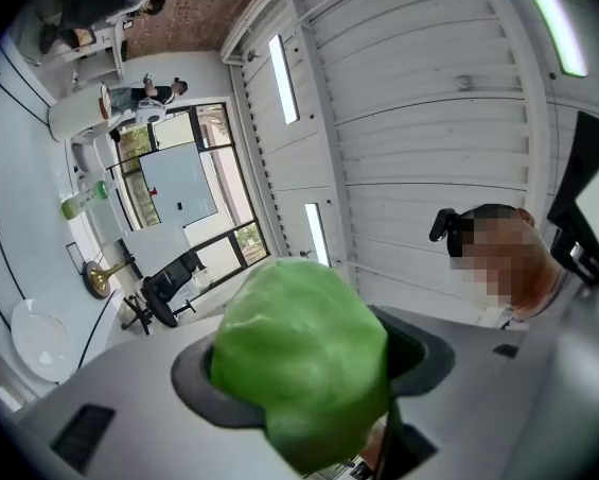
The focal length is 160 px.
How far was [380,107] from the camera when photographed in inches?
44.61

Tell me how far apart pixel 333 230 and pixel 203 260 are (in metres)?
2.585

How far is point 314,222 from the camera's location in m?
2.063

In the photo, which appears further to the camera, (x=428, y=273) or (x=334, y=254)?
(x=334, y=254)

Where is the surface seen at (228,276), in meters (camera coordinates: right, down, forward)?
(-1.562, 0.811, 3.371)

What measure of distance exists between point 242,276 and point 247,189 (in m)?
1.871

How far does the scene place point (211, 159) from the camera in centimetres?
273.2

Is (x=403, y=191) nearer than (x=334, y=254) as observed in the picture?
Yes

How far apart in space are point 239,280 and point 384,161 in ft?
10.469

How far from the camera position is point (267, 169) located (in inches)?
116.98

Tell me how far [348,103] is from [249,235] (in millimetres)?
3080

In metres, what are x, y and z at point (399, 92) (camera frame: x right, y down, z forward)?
(0.865, -1.301, 0.936)

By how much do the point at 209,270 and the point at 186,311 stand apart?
1016 millimetres

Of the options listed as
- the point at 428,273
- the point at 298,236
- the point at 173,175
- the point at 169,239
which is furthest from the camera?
the point at 298,236

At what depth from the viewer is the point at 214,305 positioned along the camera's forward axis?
104.21 inches

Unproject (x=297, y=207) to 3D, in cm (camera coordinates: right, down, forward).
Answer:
(-4.1, -58.0, 283.2)

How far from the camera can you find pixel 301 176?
2.380 meters

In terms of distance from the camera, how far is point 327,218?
7.791 ft

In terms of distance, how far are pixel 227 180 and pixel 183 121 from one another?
143.6 cm

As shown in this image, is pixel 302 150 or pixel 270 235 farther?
pixel 270 235

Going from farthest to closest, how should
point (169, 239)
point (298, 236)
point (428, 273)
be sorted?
point (298, 236) → point (428, 273) → point (169, 239)

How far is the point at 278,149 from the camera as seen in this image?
2.469m

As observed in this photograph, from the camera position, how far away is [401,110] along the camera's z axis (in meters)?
1.018
